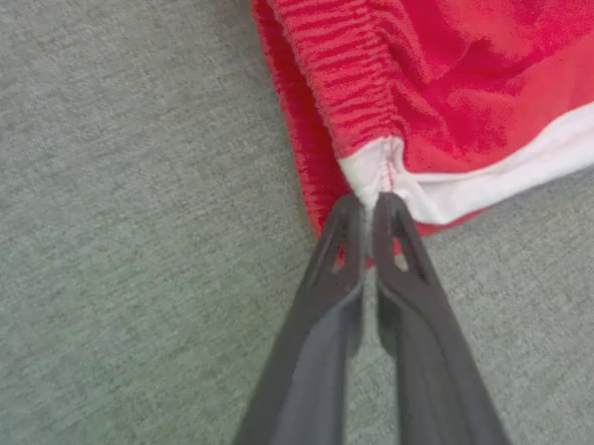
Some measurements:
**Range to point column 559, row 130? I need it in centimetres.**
12.7

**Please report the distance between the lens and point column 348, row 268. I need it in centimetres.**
8.5

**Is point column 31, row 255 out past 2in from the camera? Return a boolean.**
true

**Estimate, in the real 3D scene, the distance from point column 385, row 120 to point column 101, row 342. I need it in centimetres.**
7.9

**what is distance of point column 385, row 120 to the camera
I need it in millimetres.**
108

